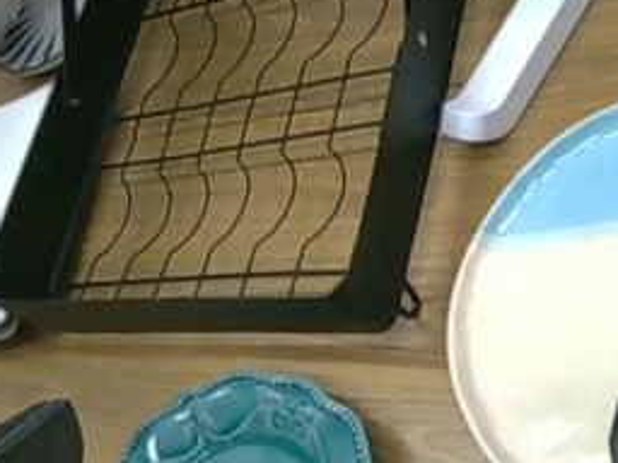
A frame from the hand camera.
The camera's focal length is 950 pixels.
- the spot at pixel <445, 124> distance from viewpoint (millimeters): 508
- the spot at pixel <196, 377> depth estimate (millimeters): 569
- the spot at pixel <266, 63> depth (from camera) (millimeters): 632
